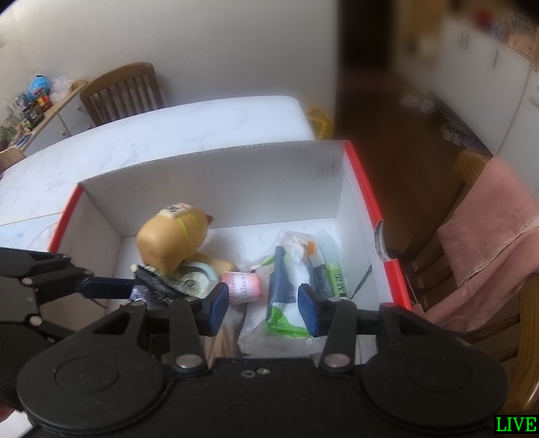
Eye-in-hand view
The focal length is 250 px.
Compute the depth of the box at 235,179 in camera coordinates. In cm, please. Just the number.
23.6

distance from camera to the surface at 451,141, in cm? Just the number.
153.3

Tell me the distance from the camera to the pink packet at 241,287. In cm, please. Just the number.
18.9

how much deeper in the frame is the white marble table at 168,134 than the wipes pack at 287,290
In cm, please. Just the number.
26.6

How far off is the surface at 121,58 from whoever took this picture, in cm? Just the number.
87.5

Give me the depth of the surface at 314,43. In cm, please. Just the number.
92.2

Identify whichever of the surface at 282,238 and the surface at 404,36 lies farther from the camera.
surface at 404,36

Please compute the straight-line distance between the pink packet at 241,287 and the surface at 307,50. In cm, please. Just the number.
120.1

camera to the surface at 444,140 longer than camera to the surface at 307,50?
Yes

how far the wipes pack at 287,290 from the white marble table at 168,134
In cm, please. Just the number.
40.5

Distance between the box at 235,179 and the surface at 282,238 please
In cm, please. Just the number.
7.6

